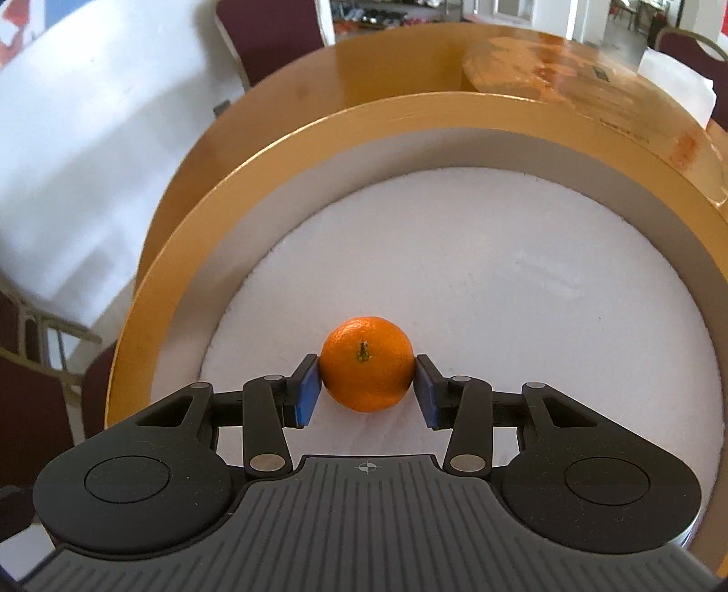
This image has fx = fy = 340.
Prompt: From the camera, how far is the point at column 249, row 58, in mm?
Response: Approximately 959 mm.

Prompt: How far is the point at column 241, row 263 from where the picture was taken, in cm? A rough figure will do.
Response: The camera is 21 cm from the point at column 241, row 263.

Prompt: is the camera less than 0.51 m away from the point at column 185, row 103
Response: No.

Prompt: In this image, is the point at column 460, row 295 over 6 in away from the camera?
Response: Yes.

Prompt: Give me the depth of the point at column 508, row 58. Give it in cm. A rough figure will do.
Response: Looks like 32 cm.

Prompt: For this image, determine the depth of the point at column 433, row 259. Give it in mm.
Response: About 210 mm from the camera.

